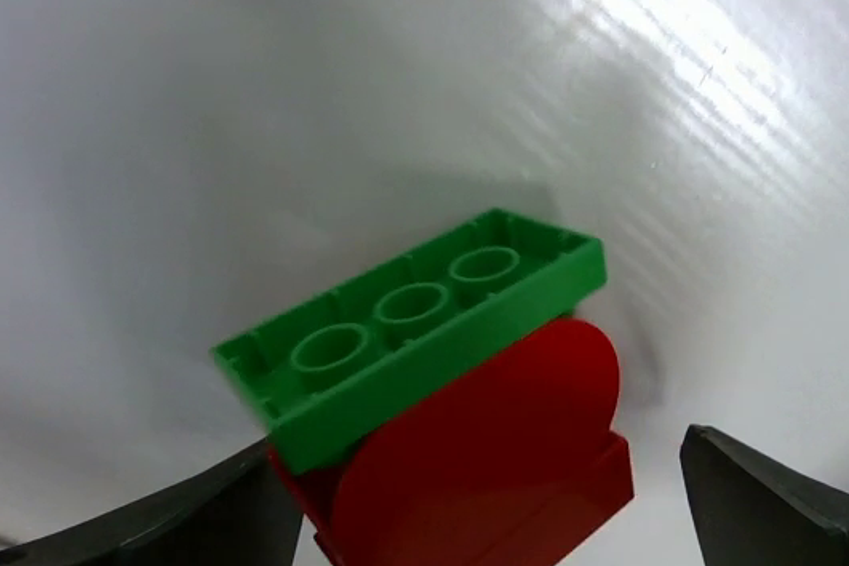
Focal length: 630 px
> Estimate how far from the lens the green brick is. Roughly is fine.
about 0.10 m
> Need to know how long the green brick is before moving on. Roughly is fine.
about 0.06 m
